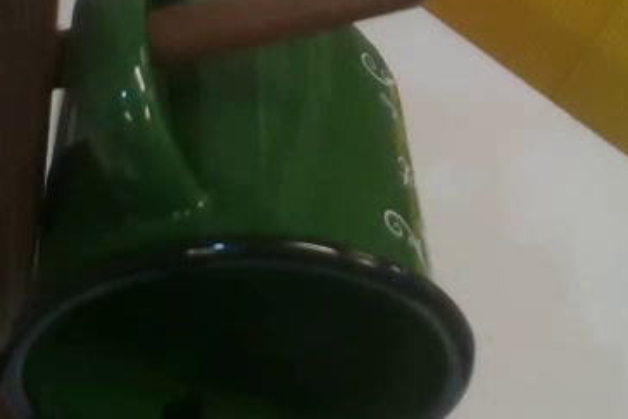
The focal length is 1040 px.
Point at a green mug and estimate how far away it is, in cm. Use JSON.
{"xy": [235, 264], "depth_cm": 17.4}
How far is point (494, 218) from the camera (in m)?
0.534
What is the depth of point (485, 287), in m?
0.511
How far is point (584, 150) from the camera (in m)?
0.572
